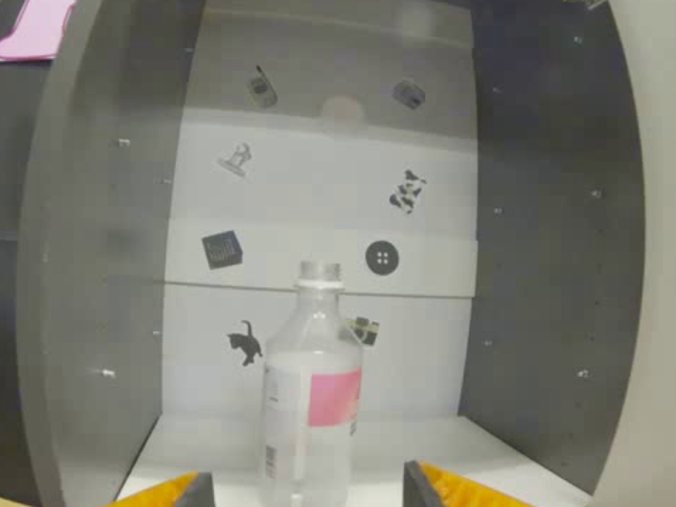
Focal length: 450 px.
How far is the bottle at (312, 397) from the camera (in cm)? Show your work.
Real size ~ 5.3 cm
Opposite edges: (264, 396), (358, 398)
Size in the image = sqrt((358 - 264)**2 + (398 - 396)**2) = 94 px
Depth = focal length * real size / size in the image = 450 * 5.3 / 94 = 25.4 cm
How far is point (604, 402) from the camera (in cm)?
27.0
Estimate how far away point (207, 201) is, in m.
0.470
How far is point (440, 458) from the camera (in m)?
0.365
